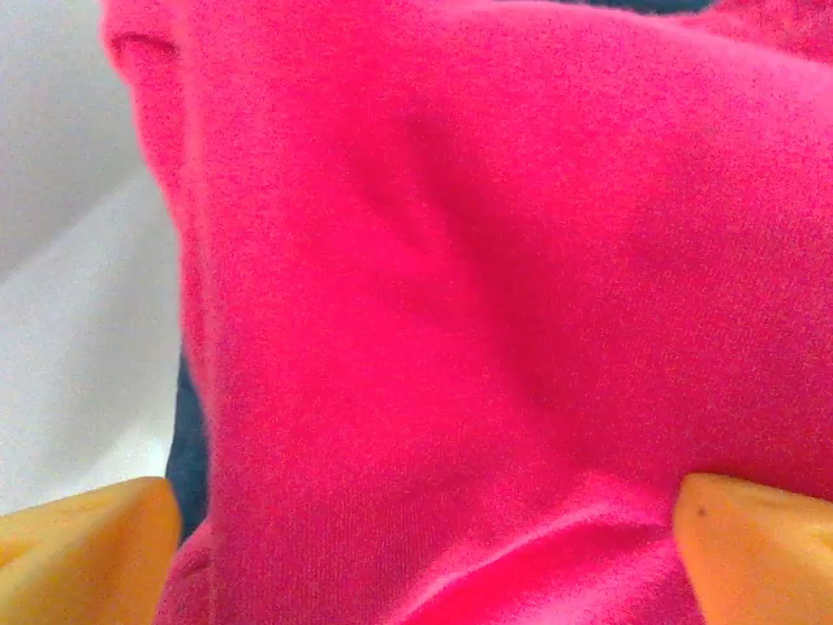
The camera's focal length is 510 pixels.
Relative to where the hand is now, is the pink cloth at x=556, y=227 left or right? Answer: Right
